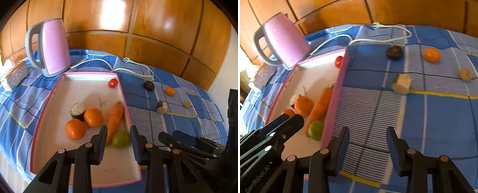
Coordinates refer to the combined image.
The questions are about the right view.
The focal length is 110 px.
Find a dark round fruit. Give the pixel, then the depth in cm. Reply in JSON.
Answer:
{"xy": [394, 52], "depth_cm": 23.2}

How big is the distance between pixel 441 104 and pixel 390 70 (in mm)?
121

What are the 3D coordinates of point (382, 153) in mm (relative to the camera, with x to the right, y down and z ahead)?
(29, 75, 133)

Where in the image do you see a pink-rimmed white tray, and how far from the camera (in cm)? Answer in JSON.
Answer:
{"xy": [340, 80], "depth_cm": 22.2}

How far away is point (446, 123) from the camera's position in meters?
0.127

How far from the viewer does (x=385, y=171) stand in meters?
0.117

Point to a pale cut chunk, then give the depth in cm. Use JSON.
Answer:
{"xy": [401, 84], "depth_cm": 16.6}

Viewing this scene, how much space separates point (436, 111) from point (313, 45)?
21.06 inches

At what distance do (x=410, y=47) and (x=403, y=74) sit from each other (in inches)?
5.13

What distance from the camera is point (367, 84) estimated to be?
220mm

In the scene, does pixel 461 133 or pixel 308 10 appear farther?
pixel 308 10

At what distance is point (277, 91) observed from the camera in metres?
0.338

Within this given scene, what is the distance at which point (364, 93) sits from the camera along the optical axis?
0.679 feet

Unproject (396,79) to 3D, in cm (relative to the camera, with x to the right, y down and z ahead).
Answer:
(5.9, -2.8, 17.3)

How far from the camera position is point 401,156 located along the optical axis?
6.9 cm

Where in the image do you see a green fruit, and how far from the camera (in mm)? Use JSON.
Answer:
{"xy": [315, 129], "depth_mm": 154}

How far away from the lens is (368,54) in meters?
0.274

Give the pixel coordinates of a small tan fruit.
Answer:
(465,74)

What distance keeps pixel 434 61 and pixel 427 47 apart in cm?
6.3

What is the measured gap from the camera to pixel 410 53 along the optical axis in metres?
0.241

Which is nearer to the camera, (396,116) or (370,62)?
(396,116)

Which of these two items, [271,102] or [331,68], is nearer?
[331,68]
